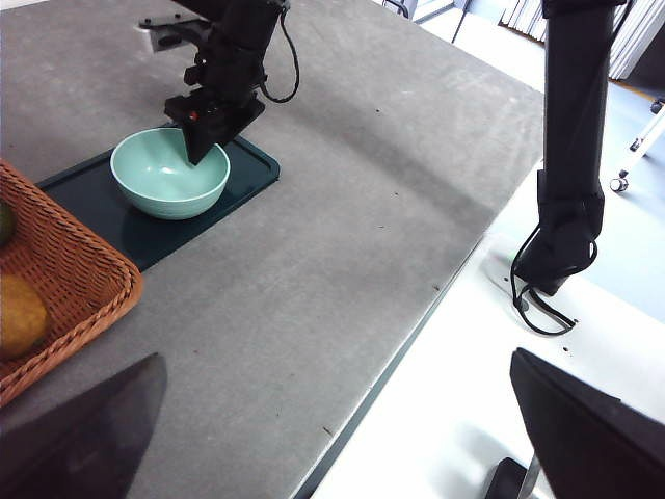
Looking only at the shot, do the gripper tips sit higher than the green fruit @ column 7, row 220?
No
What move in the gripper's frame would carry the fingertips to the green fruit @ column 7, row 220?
Left by 30.7 cm, down by 5.6 cm and forward by 31.3 cm
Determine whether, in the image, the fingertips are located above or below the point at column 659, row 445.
Above
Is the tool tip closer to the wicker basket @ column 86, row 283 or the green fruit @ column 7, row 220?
The wicker basket
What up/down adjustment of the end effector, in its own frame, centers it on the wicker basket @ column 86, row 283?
Down by 10.8 cm
